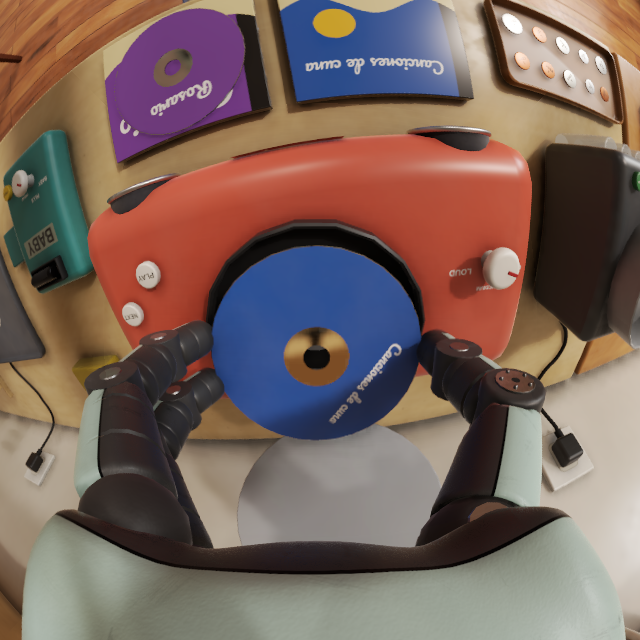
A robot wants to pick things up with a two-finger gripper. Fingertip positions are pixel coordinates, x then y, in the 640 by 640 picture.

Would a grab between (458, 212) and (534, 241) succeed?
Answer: No

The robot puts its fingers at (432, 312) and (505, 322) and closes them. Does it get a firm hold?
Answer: No

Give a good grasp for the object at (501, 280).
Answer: [[472, 292], [508, 229]]

